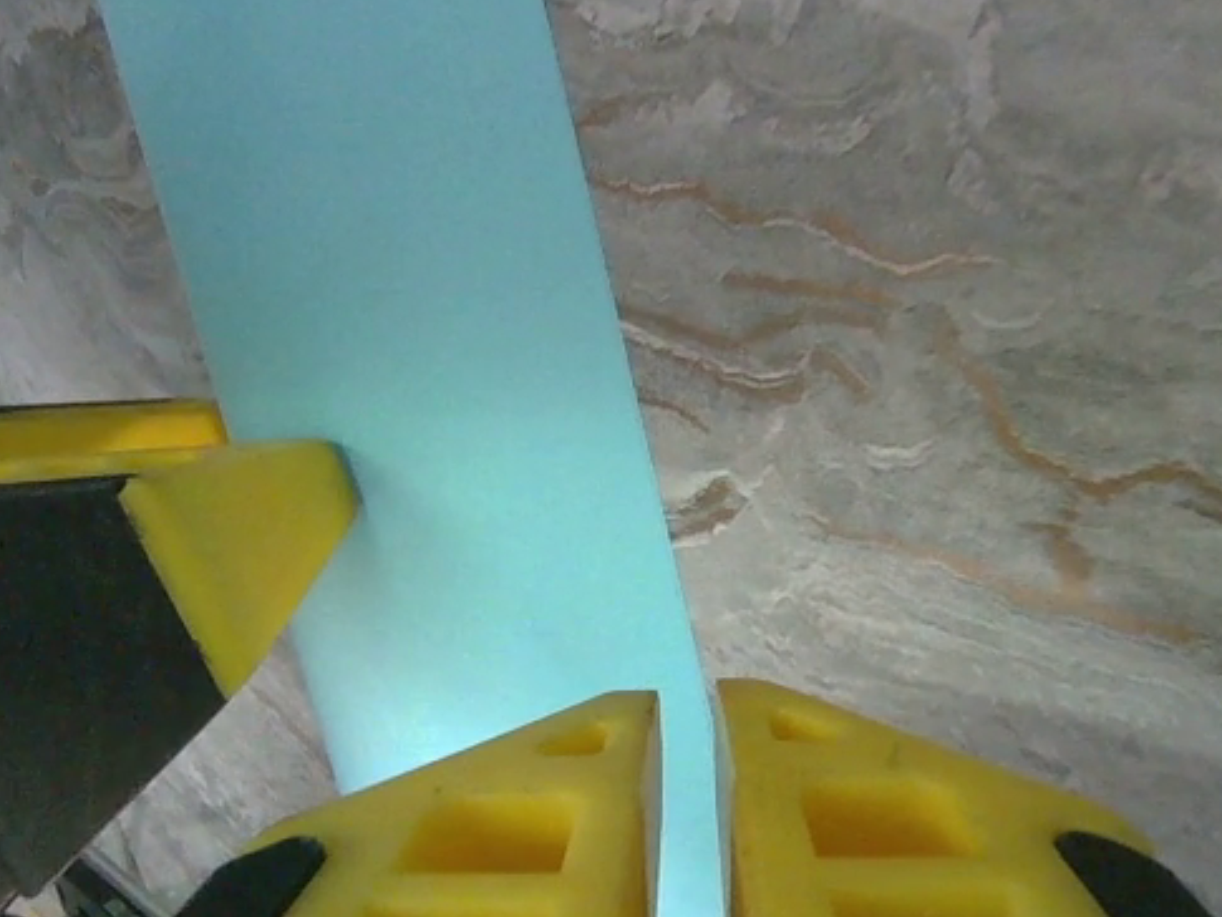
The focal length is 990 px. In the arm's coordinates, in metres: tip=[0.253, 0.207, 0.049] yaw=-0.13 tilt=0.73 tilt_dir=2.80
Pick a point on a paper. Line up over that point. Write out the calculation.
Paper: pixel (336, 56)
Going straight down, the gripper lands at: (877, 585)
Gap right in the picture ≈ -0.099 m
Gap up in the picture ≈ 0.062 m
Picture right, in the arm's axes = (cos(yaw), sin(yaw)) = (cos(-0.13), sin(-0.13)) = (0.992, -0.130)
Picture up, in the arm's axes = (-sin(yaw), cos(yaw)) = (0.130, 0.992)
Move = gap right * picture right + gap up * picture up = -0.099 * (0.992, -0.130) + 0.062 * (0.130, 0.992) = (-0.090, 0.074) m
New position = tip + move = (0.253, 0.207) + (-0.090, 0.074) = (0.163, 0.281) m
Distance to move = sqrt((-0.090)^2 + 0.074^2) = 0.117 m
Lined up already (within 0.02 m)? 0.117 >= 0.02, so no
